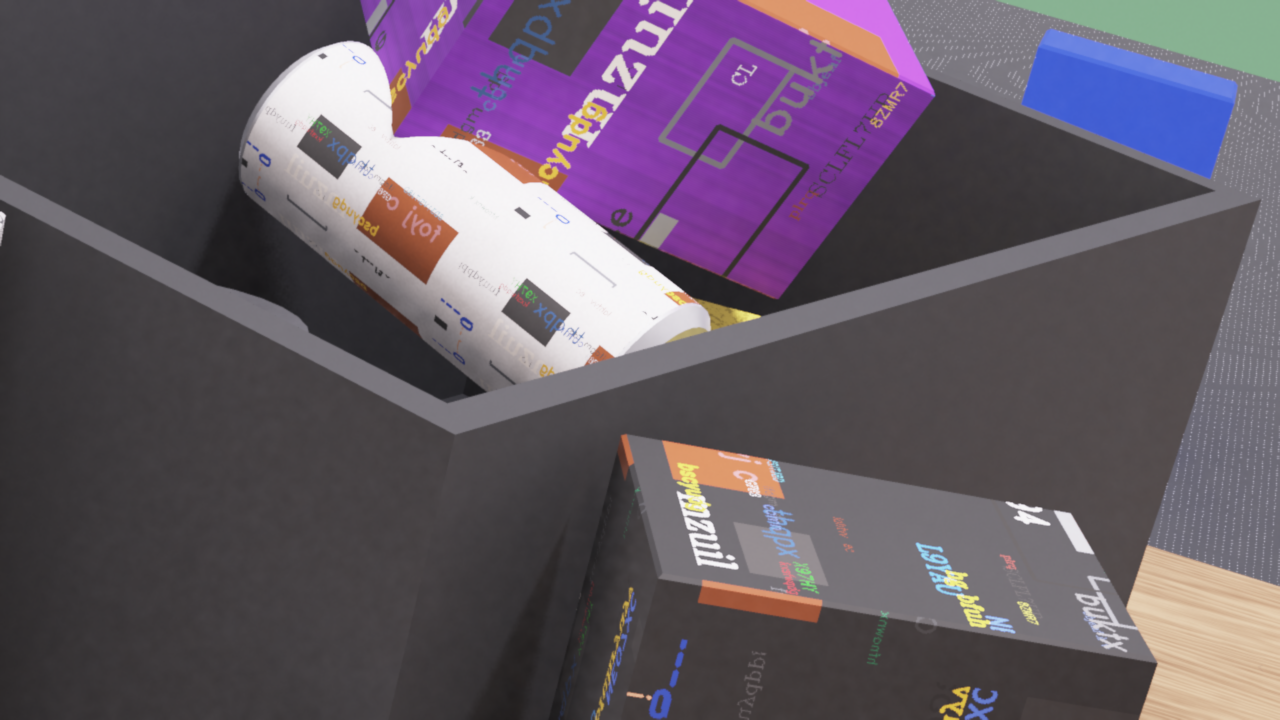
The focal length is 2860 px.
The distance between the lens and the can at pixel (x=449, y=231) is 29 inches.
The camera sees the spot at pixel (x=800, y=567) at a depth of 21 inches.
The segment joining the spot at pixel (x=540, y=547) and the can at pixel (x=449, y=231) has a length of 8 inches.
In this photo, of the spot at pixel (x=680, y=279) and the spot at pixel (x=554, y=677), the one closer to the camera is the spot at pixel (x=554, y=677).
